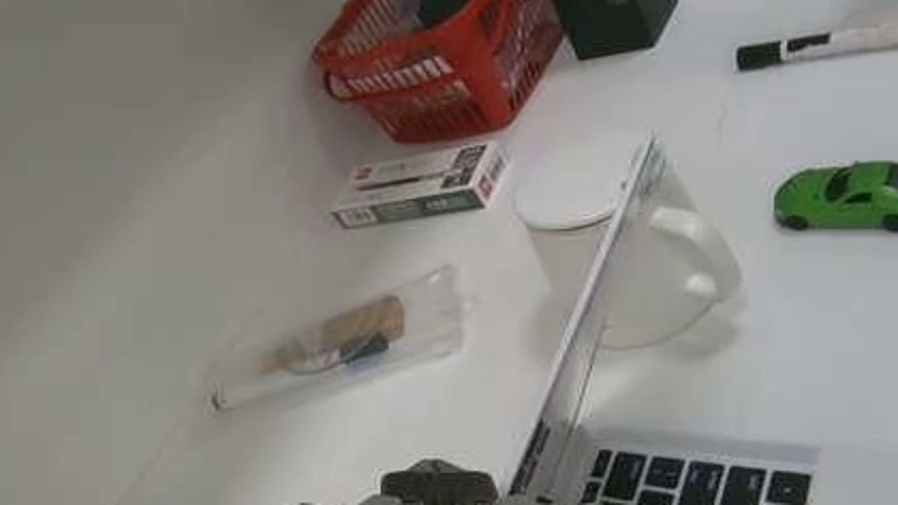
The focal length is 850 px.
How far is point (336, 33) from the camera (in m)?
0.771
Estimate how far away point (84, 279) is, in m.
0.594
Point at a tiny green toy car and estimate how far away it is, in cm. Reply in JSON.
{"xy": [894, 195], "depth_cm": 42.9}
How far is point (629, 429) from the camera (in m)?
0.438
